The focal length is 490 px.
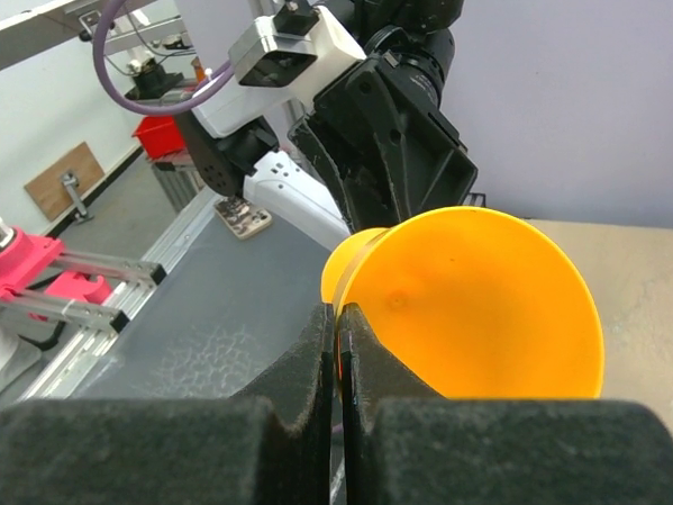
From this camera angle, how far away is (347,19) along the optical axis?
0.36 m

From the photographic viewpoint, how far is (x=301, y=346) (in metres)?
0.10

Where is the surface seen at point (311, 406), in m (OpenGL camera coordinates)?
(-0.004, -0.023, -0.073)

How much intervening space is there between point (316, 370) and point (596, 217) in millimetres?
800

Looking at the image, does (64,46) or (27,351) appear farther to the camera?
(64,46)

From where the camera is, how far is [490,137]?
2.467ft

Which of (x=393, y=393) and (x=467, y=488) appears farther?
(x=393, y=393)

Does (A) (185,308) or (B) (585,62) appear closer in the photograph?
(B) (585,62)

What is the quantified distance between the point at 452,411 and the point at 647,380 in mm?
627

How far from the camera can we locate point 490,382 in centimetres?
16.5

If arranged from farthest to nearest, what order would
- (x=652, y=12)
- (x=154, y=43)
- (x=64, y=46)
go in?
(x=64, y=46), (x=154, y=43), (x=652, y=12)

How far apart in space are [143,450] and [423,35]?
14.23 inches

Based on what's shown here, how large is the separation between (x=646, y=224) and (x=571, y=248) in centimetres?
14.3

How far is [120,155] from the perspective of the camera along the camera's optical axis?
9.942ft

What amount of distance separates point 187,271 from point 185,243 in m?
0.08

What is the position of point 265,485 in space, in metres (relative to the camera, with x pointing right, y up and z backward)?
(-0.005, -0.017, -0.035)

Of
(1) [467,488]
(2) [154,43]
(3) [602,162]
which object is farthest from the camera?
(2) [154,43]

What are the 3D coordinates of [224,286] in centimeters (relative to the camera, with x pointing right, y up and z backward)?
(-18.8, -5.7, -82.0)

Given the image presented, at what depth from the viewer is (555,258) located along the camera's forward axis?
142 millimetres

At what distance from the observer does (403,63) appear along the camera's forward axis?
1.095 ft

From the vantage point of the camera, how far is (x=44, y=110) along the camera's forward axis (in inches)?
100.27

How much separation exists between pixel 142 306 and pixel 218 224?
0.22 m

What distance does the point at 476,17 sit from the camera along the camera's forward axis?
2.093ft
